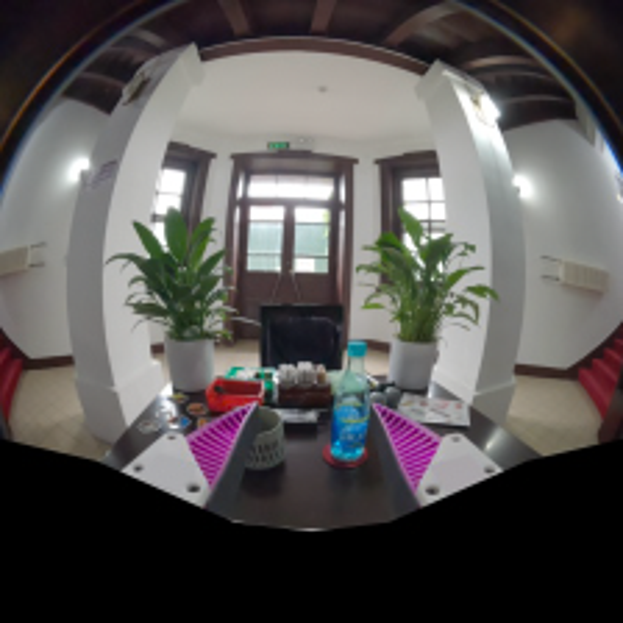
Relative to the camera, the dark table @ x=307, y=496 sits at a depth of 29 centimetres.
Relative to the camera, pixel x=440, y=126 sits at a depth of 120 centimetres.
Relative to the camera, pixel x=482, y=382 sits at a depth of 112 centimetres.
Relative to the camera, pixel x=349, y=226 sits at a depth of 342 centimetres.
Relative to the camera, pixel x=488, y=421 sits at a depth of 44 centimetres.
